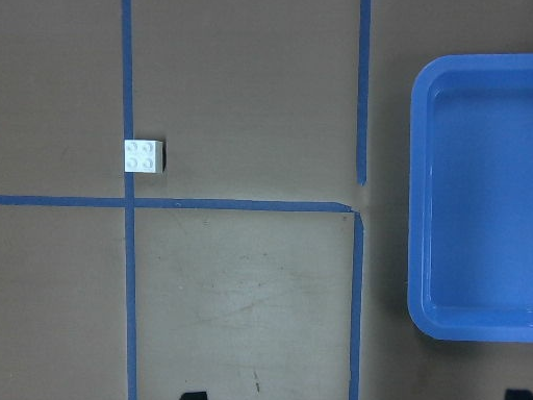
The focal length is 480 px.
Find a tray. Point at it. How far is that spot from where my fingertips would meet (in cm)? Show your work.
Where the fingertips would meet: pixel (358, 396), depth ≈ 16.0 cm
Tray: pixel (530, 200), depth ≈ 47.4 cm
Forward = object depth - fingertip depth = 47.4 - 16.0 = 31.4 cm
Right of the fingertips ≈ 19.3 cm
Down from the fingertips ≈ -7.9 cm
Straight-line distance = √(forward² + right² + down²) = √(31.4² + 19.3² + (-7.9)²) = 37.7 cm
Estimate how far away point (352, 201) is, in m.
0.490
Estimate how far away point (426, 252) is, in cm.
48.6
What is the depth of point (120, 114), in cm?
50.1
